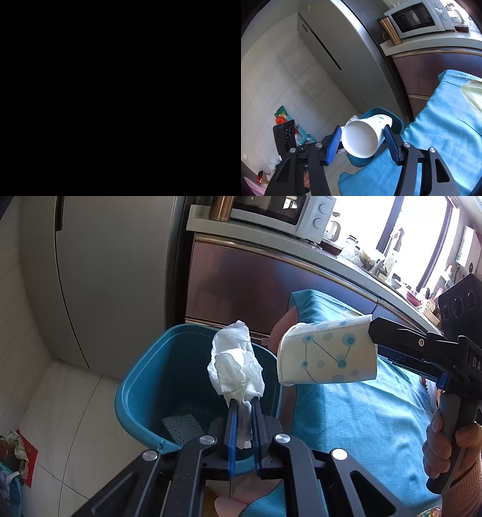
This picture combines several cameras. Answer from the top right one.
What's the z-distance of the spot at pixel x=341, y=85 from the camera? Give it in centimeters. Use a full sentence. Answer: The distance between the lens and the spot at pixel x=341, y=85 is 121.3 centimeters.
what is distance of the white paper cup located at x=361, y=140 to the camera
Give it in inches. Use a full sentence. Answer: Looking through the camera, the white paper cup located at x=361, y=140 is about 4.5 inches away.
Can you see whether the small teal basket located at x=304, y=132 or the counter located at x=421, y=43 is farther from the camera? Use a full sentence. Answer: Given the small teal basket located at x=304, y=132 and the counter located at x=421, y=43, the farther one from the lens is the small teal basket.
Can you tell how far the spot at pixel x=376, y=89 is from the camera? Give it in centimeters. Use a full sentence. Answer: From the lens, the spot at pixel x=376, y=89 is about 73.6 centimeters away.
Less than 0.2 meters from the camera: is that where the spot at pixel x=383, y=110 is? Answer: No.
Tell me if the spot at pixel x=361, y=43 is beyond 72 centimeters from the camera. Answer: No.
